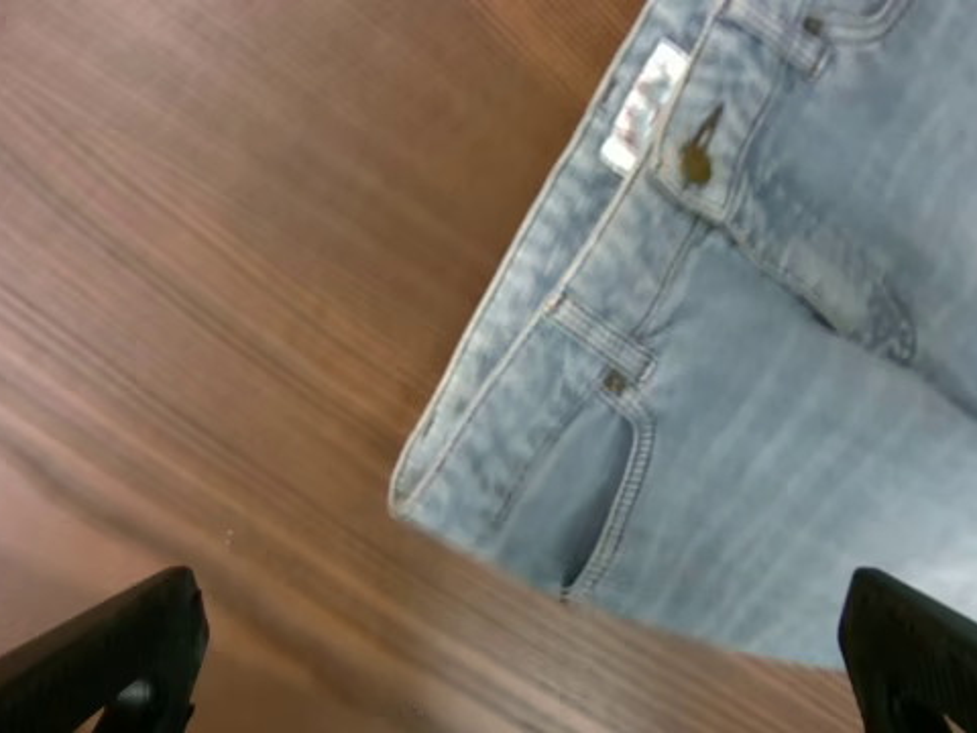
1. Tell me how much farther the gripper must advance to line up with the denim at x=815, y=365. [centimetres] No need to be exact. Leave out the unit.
21
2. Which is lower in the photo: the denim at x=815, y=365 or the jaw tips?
the jaw tips
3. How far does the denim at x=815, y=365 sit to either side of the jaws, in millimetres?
right by 136
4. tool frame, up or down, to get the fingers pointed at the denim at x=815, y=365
down
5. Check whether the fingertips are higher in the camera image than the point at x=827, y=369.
no
